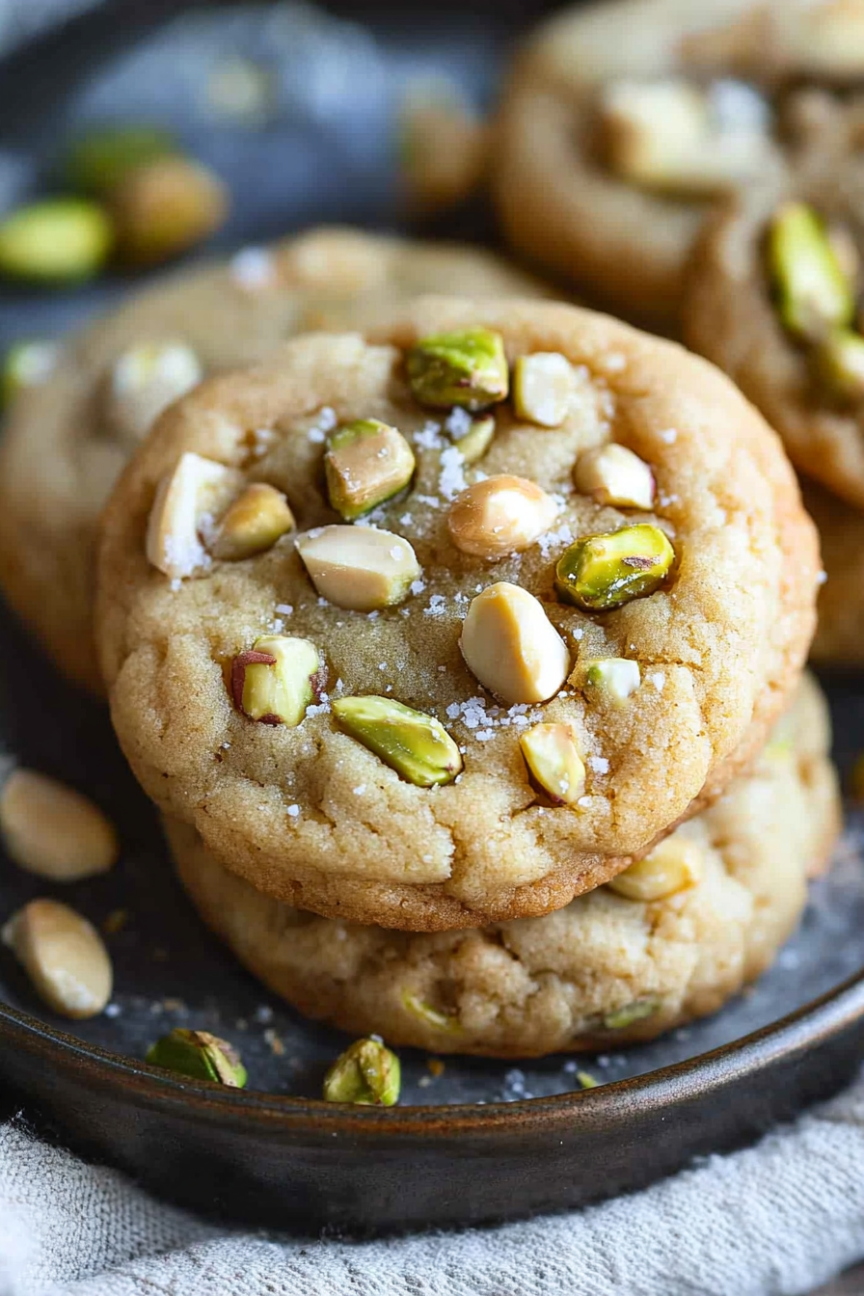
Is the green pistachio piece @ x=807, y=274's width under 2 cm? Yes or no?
Yes
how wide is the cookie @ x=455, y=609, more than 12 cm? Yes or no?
No
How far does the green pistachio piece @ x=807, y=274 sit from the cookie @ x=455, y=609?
Approximately 7.2 cm
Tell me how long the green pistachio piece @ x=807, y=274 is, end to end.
Approximately 1.7 cm
